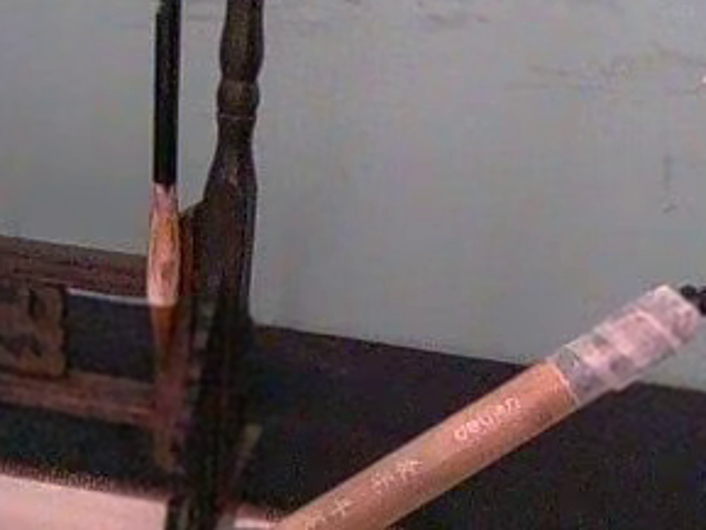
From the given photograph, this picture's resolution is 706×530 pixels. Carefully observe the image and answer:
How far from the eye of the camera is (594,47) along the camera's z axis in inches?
16.86

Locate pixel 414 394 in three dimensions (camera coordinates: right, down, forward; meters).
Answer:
(0.029, 0.061, 0.453)

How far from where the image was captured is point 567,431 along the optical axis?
1.416 ft

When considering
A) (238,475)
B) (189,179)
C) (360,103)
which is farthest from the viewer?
(189,179)

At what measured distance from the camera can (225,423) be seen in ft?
1.07

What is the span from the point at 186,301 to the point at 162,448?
0.150 ft

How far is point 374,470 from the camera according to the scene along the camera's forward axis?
0.707ft

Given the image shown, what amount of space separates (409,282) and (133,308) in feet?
0.57

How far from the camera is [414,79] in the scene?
44.9cm

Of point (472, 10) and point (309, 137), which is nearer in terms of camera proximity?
point (472, 10)

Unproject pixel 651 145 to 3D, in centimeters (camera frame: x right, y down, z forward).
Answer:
(13.9, -5.6, 44.1)

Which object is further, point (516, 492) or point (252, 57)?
point (516, 492)

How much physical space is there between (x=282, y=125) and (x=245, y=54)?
0.19m

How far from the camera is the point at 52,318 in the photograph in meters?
0.32

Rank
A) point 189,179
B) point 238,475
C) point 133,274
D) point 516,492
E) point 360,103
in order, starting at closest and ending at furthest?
point 133,274 → point 238,475 → point 516,492 → point 360,103 → point 189,179

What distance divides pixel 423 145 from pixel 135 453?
0.19 metres

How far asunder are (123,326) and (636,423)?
9.41 inches

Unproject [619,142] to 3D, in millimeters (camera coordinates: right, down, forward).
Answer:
(125, -57, 443)

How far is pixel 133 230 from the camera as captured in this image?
1.650 feet

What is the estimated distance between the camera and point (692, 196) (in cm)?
44.6

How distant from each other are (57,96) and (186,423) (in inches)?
9.89

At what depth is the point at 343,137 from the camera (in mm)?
465
